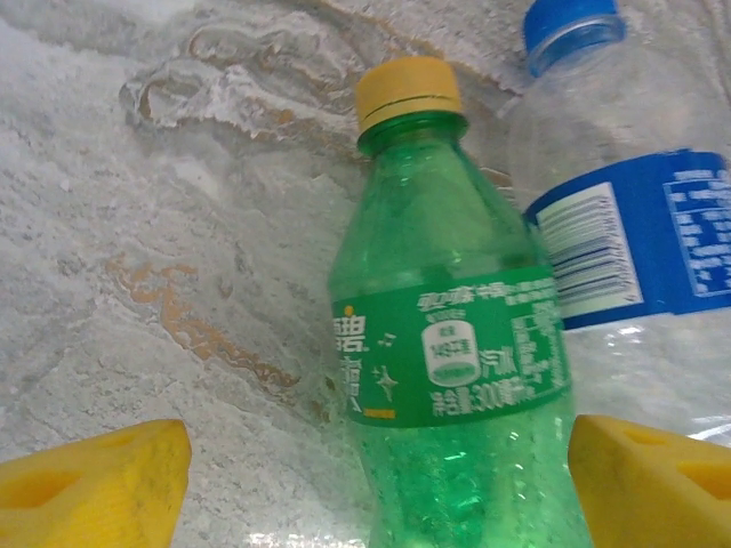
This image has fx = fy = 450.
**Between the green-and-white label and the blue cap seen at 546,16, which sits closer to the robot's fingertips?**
the green-and-white label

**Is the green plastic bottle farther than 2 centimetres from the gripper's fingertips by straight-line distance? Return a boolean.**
true

